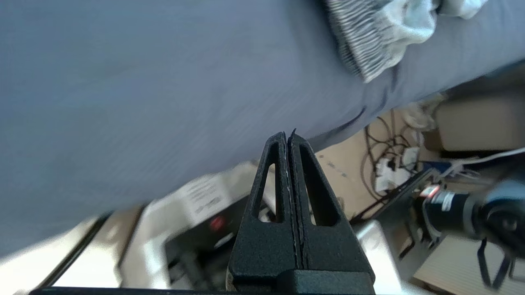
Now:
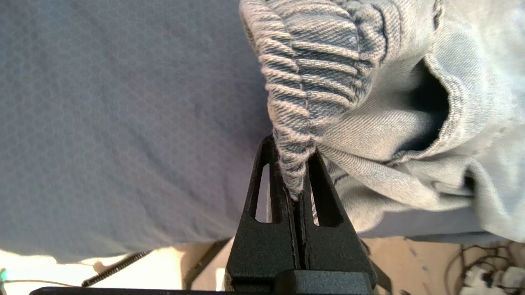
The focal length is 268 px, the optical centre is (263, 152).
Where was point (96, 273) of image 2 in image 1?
out of view
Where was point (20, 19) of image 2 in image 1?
out of view
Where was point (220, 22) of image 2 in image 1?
out of view
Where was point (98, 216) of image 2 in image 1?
out of view
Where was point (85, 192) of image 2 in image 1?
out of view
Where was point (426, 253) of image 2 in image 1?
[342, 162]
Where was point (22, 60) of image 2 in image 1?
out of view
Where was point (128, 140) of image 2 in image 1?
out of view
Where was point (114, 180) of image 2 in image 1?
out of view
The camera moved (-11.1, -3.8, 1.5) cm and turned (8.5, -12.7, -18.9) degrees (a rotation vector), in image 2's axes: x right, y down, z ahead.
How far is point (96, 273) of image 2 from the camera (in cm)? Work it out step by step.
Same point in image 1: out of view, so can't triangulate
Depth ≈ 75.5 cm
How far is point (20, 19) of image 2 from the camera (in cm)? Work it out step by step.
Same point in image 1: out of view, so can't triangulate
Depth ≈ 19.9 cm
